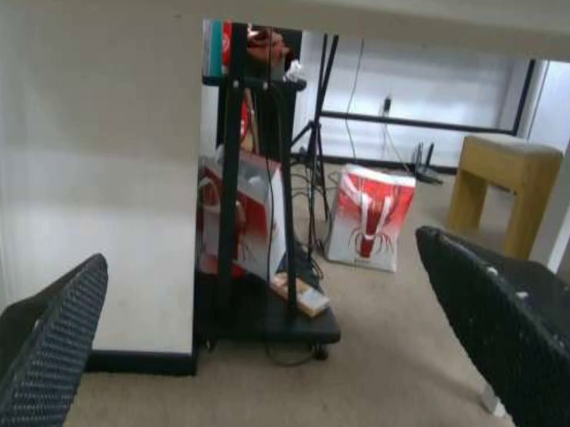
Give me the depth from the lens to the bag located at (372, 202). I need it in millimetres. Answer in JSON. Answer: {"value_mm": 1468}
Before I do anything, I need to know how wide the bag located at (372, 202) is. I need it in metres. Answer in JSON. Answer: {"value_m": 0.269}
